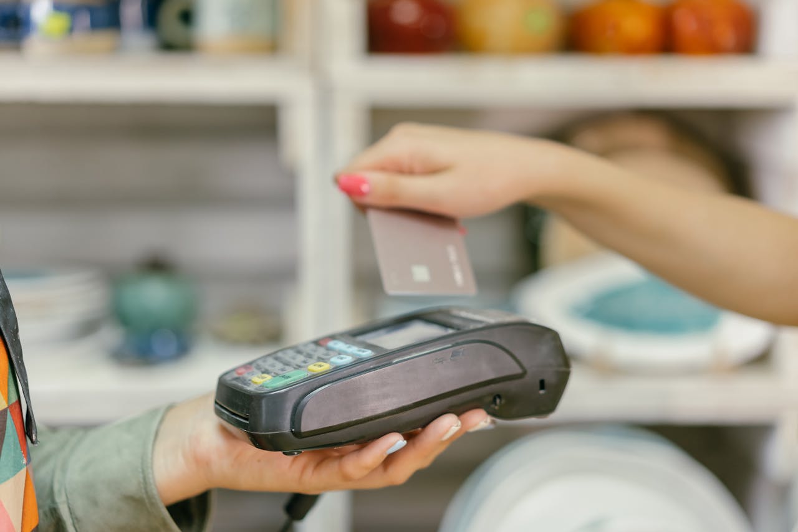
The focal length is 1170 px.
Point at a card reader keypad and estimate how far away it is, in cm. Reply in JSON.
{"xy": [299, 364], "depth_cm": 65.5}
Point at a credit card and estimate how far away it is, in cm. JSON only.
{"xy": [421, 253], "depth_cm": 71.1}
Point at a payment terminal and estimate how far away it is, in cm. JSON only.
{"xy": [395, 379], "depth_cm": 63.5}
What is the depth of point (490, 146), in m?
0.756
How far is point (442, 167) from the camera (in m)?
0.747
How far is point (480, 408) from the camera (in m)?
0.663
